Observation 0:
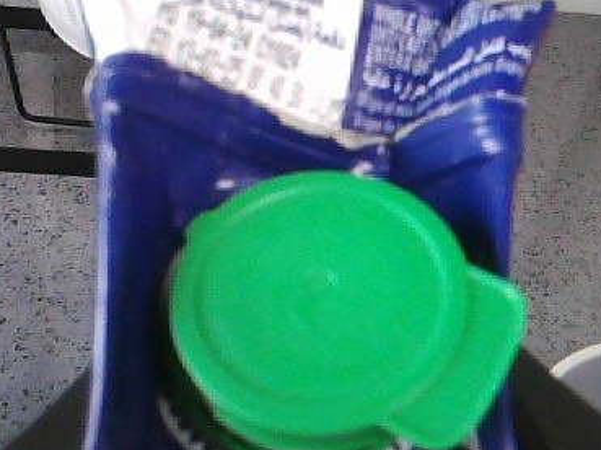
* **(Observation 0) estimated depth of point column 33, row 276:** 34.3 centimetres.
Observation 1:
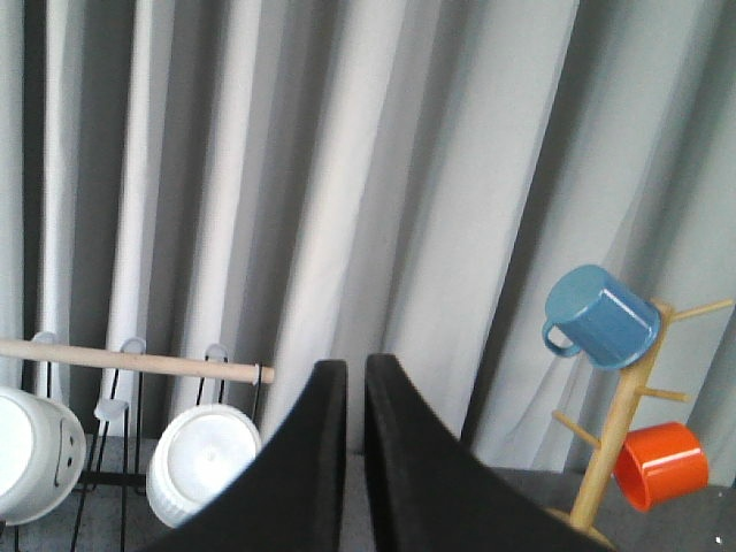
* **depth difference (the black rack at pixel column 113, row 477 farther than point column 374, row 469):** 48.1 centimetres.
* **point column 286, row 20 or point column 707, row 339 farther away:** Point column 707, row 339.
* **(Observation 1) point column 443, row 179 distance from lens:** 60.2 centimetres.
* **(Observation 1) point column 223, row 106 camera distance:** 51.9 centimetres.
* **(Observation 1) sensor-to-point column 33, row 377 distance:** 56.3 centimetres.
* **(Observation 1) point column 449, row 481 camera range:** 7.0 centimetres.
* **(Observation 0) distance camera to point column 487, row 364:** 7.7 centimetres.
